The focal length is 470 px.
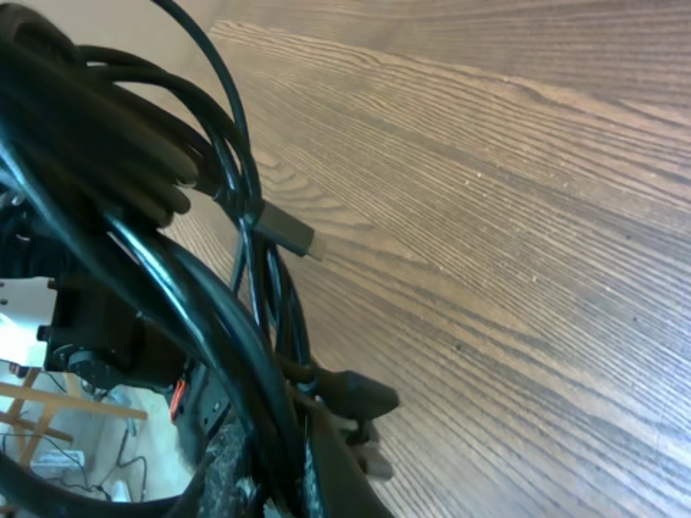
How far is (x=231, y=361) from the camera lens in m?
0.082

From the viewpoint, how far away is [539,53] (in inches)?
15.35

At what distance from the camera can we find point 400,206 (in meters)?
0.415

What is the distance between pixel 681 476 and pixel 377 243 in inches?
9.77

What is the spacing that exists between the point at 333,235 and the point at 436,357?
16.3 cm

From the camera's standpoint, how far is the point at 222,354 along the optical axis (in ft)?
0.267

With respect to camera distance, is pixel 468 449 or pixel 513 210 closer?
pixel 468 449

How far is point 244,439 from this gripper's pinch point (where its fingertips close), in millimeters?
22

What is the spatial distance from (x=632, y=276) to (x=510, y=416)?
0.359 ft

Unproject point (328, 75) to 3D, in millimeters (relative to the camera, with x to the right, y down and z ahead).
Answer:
(-21, -220, 559)

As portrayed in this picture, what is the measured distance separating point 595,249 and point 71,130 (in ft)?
1.015

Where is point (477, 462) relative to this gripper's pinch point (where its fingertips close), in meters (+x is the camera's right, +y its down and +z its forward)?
(0.091, 0.092, 0.206)

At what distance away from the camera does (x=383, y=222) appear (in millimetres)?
420

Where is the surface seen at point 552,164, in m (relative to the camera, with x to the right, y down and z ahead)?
(0.145, -0.067, 0.347)

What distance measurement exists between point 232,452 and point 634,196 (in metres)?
0.314

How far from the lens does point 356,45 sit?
54.6 centimetres

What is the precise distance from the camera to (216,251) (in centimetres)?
56.3

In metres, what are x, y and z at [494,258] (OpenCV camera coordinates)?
(0.105, -0.001, 0.345)

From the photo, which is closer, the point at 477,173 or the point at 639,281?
the point at 639,281

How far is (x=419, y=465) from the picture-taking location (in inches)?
12.61

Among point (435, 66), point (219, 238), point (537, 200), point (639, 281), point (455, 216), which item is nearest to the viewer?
point (639, 281)

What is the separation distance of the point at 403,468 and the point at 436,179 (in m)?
0.227

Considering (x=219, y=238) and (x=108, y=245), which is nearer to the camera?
(x=108, y=245)

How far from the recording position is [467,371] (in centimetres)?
32.6

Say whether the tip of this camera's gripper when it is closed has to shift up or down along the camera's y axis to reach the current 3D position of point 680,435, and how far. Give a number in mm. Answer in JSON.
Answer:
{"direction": "down", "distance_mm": 54}

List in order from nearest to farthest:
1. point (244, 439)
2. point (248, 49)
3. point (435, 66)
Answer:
point (244, 439) < point (435, 66) < point (248, 49)

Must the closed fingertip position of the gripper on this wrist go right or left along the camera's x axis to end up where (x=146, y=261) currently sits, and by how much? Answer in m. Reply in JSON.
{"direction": "left", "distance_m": 0.026}
